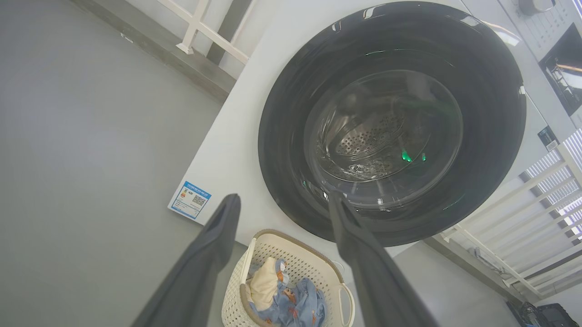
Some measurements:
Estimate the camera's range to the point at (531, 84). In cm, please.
37 cm.

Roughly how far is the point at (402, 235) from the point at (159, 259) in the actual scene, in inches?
22 in.

